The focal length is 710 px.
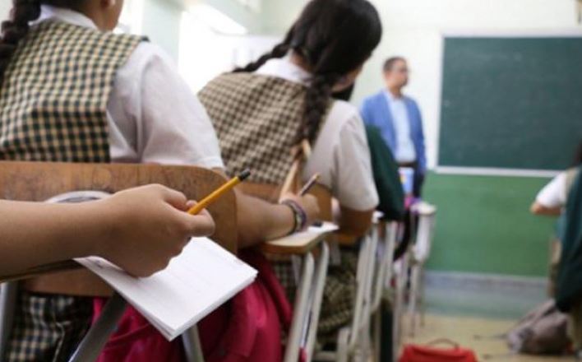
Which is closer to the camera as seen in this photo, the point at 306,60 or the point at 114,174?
the point at 114,174

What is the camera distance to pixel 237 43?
588 centimetres

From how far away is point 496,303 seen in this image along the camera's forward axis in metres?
5.36

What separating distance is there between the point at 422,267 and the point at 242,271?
4.03 metres

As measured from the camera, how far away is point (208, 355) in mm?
928

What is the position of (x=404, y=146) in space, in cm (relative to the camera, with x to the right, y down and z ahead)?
(88, -27, 549)

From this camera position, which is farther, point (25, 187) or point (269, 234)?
point (269, 234)

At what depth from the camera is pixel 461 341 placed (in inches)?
154

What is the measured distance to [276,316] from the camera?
1103 millimetres

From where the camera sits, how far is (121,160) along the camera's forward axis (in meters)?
1.08

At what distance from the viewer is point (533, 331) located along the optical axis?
388cm

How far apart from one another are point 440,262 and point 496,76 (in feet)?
5.41

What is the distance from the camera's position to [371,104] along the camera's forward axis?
550cm

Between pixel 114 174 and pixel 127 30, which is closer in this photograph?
pixel 114 174

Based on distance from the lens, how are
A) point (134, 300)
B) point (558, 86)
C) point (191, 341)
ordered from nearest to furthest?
1. point (134, 300)
2. point (191, 341)
3. point (558, 86)

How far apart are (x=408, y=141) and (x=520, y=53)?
4.36 ft

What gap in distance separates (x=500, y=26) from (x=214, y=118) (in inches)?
189

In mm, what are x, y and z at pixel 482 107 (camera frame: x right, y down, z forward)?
(1610, -617, 5941)

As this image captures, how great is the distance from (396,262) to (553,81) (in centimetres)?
313

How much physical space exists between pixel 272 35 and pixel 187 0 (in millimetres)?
1371

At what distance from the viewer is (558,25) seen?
5910mm

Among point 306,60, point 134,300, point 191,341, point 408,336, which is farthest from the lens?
point 408,336

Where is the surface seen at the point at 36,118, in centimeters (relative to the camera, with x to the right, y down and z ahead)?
(-35, -9, 99)
